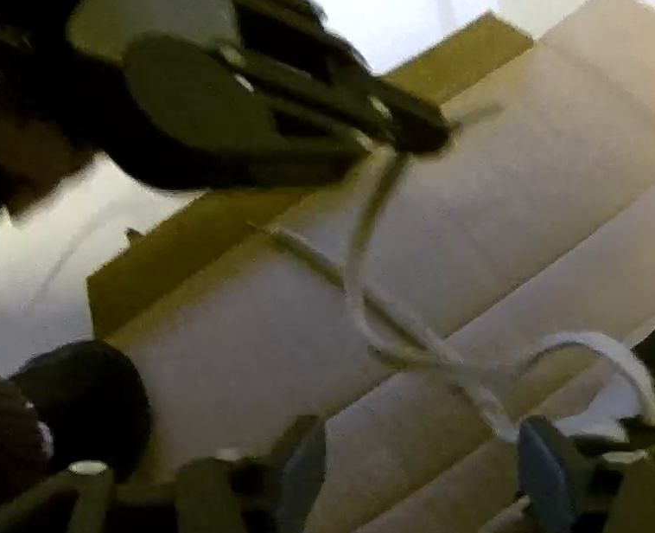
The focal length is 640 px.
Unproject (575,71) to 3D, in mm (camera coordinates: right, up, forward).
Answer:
(142, 115, 344)

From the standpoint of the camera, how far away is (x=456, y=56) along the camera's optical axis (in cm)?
35.3

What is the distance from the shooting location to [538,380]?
0.266m

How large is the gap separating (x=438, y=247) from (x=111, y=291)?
0.616 ft

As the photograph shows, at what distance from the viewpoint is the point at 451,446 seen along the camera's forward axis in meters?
0.265

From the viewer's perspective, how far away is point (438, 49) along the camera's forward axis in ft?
1.142

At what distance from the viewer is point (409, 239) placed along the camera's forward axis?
0.328m

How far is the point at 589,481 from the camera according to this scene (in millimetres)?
87

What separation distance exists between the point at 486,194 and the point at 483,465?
0.463ft

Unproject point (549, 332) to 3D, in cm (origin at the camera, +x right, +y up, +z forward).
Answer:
(9.8, -3.0, 27.4)

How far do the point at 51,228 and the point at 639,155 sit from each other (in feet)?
1.301

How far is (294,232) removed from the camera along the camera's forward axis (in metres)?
0.354

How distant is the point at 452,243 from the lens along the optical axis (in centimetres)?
31.7

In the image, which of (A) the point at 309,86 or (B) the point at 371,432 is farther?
(B) the point at 371,432

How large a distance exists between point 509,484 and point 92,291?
9.92 inches

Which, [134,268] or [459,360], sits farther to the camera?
[134,268]

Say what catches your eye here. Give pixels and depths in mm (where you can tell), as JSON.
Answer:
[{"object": "cardboard", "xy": [581, 145], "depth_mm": 319}, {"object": "lace", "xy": [354, 260]}]
